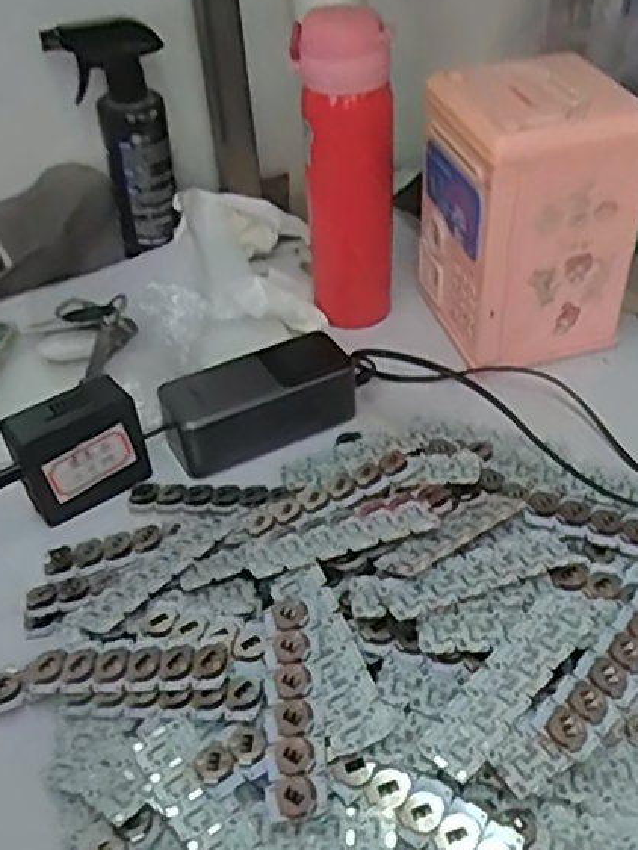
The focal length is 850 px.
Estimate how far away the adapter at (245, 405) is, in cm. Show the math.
Edge pixels: (167, 436), (353, 369)
True span ≈ 13.8 cm
Span in the image = √((353 − 167)² + (436 − 369)²) = 198 px
Distance from the camera = focal length × true span / span in the image = 850 × 13.8 / 198 = 59.2 cm
